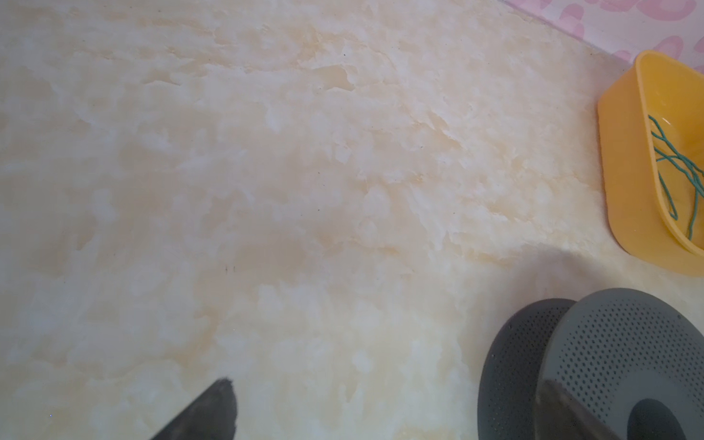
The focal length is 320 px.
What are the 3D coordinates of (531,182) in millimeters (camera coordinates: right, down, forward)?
(196, -38, 332)

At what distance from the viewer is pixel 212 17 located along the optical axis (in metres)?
0.312

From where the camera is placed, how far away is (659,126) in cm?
37.2

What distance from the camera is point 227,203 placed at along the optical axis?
10.28 inches

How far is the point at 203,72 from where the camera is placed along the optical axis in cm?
29.2

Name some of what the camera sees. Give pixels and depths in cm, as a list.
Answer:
- grey spool [631, 400]: 20.5 cm

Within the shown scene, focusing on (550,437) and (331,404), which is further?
(331,404)

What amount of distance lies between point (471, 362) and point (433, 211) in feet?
0.411

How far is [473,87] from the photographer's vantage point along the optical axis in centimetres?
35.7

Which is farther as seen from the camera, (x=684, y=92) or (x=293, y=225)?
(x=684, y=92)

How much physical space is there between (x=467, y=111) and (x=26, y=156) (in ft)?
1.222

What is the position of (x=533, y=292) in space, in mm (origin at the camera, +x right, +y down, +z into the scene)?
(173, 65, 291)

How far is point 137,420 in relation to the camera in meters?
0.209

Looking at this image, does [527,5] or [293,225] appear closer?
[293,225]

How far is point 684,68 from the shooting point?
0.355m

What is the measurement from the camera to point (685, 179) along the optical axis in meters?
0.377

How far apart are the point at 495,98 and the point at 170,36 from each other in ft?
1.093

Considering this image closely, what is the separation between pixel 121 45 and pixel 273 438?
310mm
